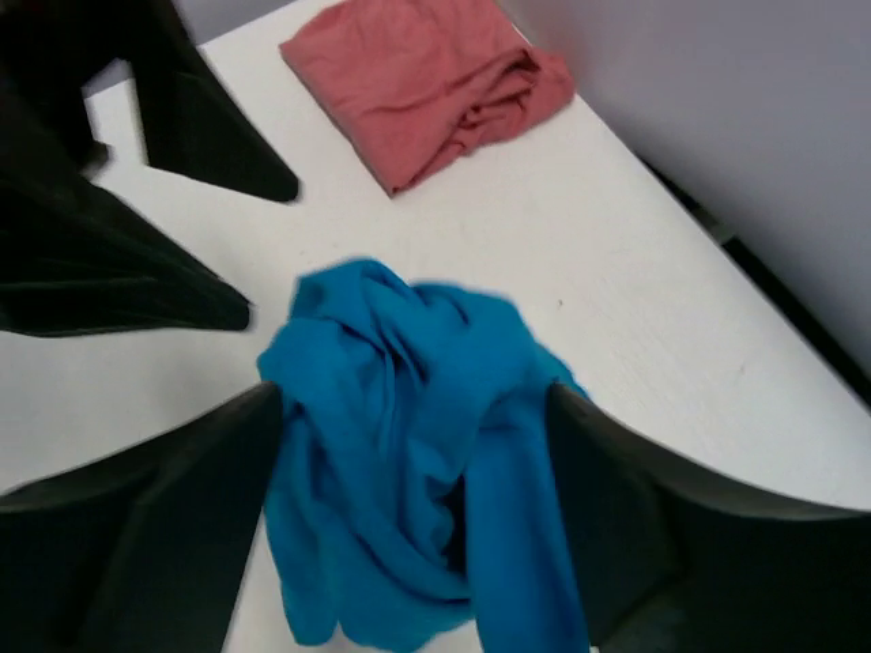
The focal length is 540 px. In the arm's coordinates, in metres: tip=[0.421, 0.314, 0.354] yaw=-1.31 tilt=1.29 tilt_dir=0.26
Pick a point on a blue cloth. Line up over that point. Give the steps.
Blue cloth: at (358, 483)
Where the gripper would land: (427, 504)
Gap right in the image: about -0.018 m
Gap up in the image: about -0.021 m (as if seen from straight overhead; perspective puts the point's pixel above the landing spot)
Image right, in the arm's axes = (cos(yaw), sin(yaw)) = (cos(-1.31), sin(-1.31)) = (0.258, -0.966)
Image up, in the arm's axes = (-sin(yaw), cos(yaw)) = (0.966, 0.258)
Move = gap right * image right + gap up * image up = -0.018 * (0.258, -0.966) + (-0.021) * (0.966, 0.258) = (-0.025, 0.012) m
Goal = tip + move = (0.421, 0.314) + (-0.025, 0.012) = (0.396, 0.326) m
Distance to move = sqrt((-0.025)^2 + 0.012^2) = 0.028 m
Lined up before moving (within 0.02 m)? 0.028 >= 0.02, so no
